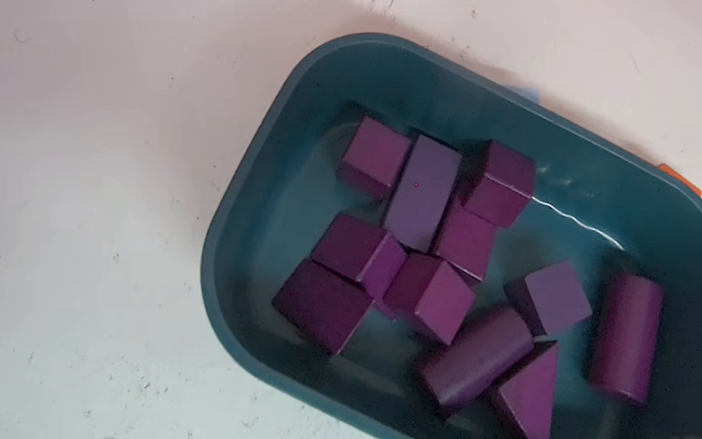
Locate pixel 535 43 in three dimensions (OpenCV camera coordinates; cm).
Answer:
(12.7, -11.4, 35.9)

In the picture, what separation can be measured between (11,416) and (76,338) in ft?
0.129

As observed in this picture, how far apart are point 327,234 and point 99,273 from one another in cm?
11.6

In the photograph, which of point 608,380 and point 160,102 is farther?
point 160,102

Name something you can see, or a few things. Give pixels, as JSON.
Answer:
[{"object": "storage bin", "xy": [259, 191]}]

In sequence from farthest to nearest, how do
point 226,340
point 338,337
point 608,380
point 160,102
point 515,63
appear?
point 515,63, point 160,102, point 608,380, point 338,337, point 226,340

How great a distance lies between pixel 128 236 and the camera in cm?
30.0

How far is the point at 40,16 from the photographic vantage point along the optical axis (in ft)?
1.050

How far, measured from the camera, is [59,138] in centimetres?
30.6

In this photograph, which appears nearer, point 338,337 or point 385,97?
point 338,337

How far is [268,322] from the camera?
293 mm

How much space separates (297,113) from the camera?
0.918ft

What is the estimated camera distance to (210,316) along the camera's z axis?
232mm

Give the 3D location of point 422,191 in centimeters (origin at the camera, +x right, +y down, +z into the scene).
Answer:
(4.1, -1.6, 30.6)

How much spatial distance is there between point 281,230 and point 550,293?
0.146m

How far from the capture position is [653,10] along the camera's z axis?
379 millimetres

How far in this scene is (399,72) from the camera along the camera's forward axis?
11.15 inches

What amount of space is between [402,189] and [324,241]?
5.0 centimetres
